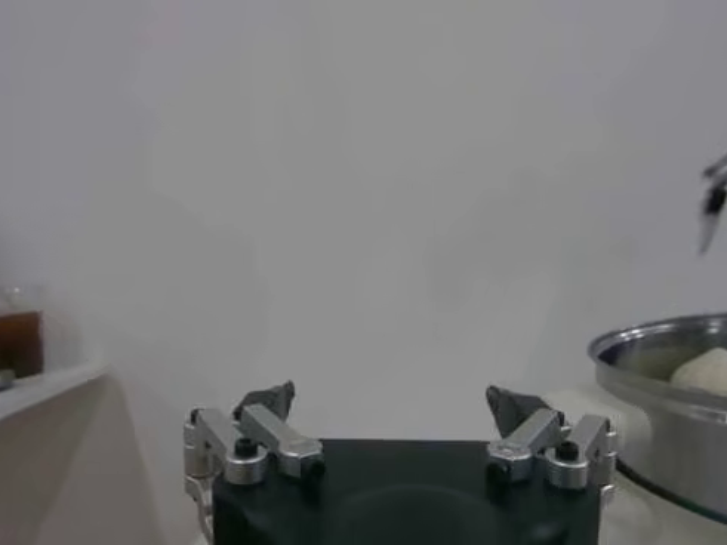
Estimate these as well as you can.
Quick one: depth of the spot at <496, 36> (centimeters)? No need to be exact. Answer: around 64 cm
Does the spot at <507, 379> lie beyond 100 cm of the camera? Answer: no
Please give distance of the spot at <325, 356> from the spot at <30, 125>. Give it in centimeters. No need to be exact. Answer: around 54 cm
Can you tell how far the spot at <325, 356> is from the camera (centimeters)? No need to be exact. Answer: around 69 cm
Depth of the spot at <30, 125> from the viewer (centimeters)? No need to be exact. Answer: around 71 cm
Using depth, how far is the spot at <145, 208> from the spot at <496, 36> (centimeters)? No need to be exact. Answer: around 54 cm
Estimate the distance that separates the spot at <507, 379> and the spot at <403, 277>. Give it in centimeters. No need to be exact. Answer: around 20 cm
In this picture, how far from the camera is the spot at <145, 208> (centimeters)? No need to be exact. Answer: around 70 cm
